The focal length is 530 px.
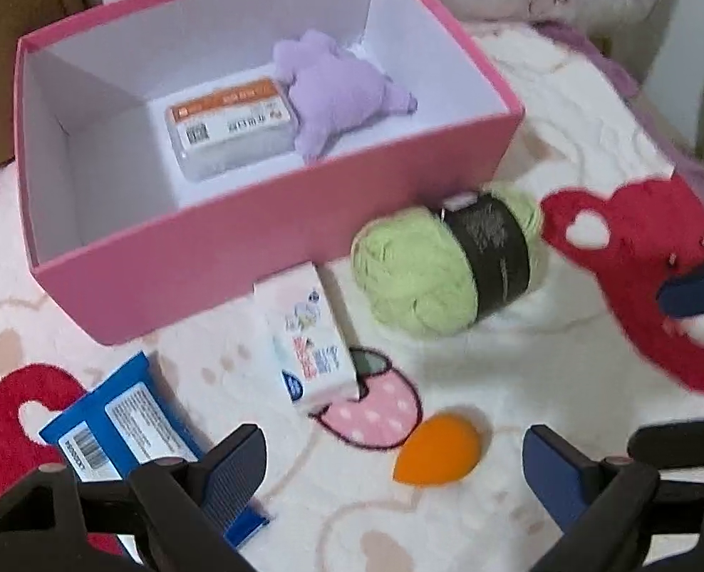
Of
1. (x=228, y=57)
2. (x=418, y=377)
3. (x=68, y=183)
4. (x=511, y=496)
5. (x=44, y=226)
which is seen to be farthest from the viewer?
(x=228, y=57)

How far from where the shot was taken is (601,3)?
47.9 cm

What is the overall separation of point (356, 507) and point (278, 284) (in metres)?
0.14

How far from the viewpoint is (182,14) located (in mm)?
345

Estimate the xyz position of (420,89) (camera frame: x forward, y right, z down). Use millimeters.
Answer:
(395, 51, -154)

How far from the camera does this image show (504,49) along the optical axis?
1.538 feet

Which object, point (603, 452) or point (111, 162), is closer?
point (603, 452)

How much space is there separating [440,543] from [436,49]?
0.33m

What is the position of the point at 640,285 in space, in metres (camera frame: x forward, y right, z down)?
(0.360, 0.217, -0.002)

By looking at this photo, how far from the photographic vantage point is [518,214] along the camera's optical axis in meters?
0.30

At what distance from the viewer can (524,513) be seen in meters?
0.28

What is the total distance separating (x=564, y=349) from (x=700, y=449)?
0.722ft

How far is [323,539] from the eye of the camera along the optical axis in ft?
0.90

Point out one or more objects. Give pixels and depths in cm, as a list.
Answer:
- orange egg-shaped sponge (438,458): 27.6 cm
- green yarn ball (442,277): 28.9 cm
- small orange-labelled case (228,130): 35.6 cm
- blue packet (128,433): 27.9 cm
- purple plush (342,95): 38.2 cm
- pink box (271,269): 32.5 cm

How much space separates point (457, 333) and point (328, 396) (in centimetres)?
9.5

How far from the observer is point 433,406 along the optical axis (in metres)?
0.32

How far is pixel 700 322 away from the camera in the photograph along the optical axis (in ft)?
1.15

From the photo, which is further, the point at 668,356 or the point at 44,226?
the point at 668,356
